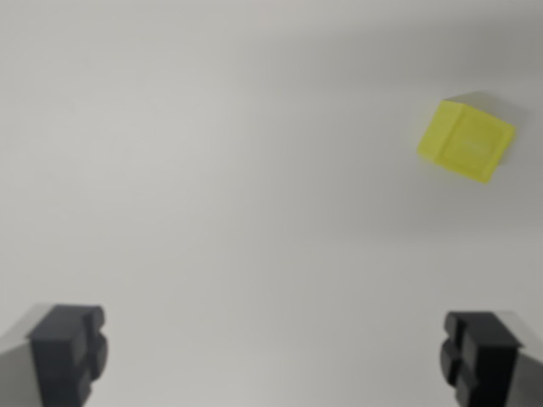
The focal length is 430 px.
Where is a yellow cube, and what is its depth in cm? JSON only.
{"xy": [467, 140], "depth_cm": 37.1}
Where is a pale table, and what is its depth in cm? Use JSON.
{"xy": [212, 170], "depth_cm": 44.0}
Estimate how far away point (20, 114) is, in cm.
42.9
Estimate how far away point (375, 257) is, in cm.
46.3
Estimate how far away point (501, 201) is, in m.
0.441
